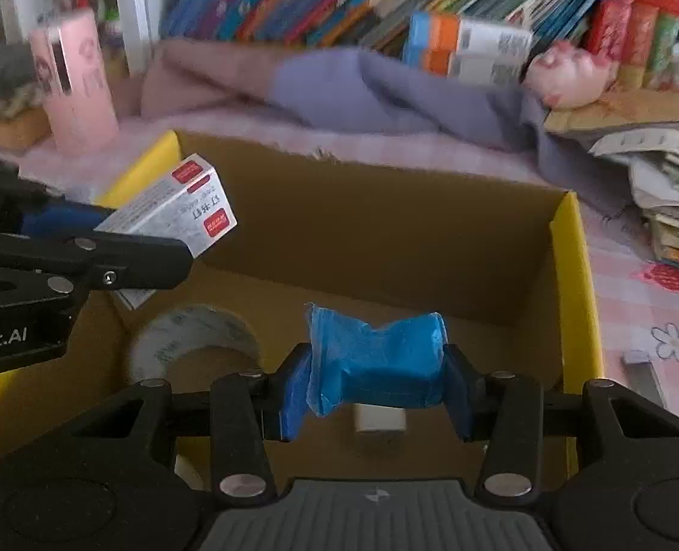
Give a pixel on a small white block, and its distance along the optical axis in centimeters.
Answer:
[379, 418], 22.7 centimeters

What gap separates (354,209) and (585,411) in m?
0.197

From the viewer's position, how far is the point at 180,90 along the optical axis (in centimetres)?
50.6

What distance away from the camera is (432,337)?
0.455 ft

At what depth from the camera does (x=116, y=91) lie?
1.716 feet

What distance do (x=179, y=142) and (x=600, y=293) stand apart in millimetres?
327

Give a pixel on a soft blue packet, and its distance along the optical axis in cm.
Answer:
(374, 359), 13.4 cm

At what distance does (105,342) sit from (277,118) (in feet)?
1.155

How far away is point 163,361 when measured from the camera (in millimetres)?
261

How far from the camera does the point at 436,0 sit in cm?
47.2

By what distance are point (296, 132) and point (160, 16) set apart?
0.362 metres

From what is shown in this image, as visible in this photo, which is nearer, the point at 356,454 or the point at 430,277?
the point at 356,454

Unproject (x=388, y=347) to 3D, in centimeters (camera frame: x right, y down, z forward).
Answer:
(1.5, 2.2, 13.9)

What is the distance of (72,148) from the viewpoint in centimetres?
44.7

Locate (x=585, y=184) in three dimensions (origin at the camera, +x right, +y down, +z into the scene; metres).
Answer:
(0.250, -0.091, 0.404)

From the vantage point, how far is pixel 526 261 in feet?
0.807

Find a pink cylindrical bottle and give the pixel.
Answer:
(76, 82)

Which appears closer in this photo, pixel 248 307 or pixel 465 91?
pixel 248 307

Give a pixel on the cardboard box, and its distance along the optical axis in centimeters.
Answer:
[573,281], 17.8 centimeters

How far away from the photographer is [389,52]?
0.535 meters

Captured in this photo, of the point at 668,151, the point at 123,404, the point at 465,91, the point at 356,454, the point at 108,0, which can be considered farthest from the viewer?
the point at 108,0
